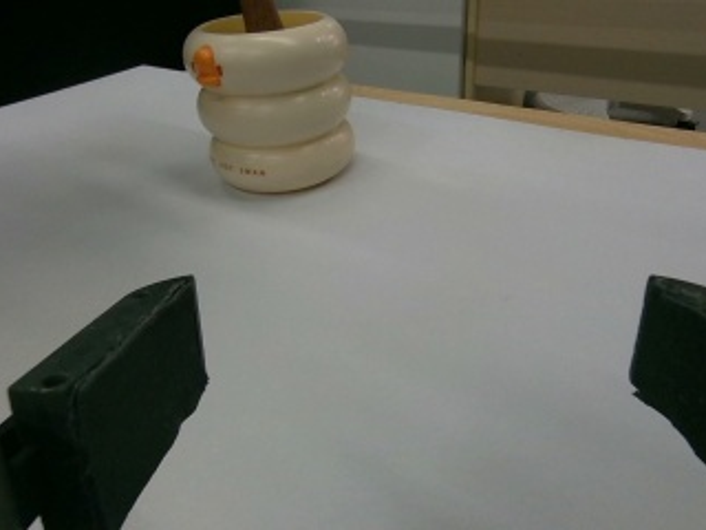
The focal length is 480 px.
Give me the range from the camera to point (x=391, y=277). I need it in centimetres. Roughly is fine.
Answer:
24 cm
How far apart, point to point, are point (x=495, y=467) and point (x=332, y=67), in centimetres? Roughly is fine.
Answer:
24 cm
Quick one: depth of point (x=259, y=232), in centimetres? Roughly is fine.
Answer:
29 cm
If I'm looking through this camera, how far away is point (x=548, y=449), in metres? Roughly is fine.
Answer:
0.16 m
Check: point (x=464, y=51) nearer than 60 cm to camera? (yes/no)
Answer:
No
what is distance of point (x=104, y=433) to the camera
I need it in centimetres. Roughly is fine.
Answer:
6 cm
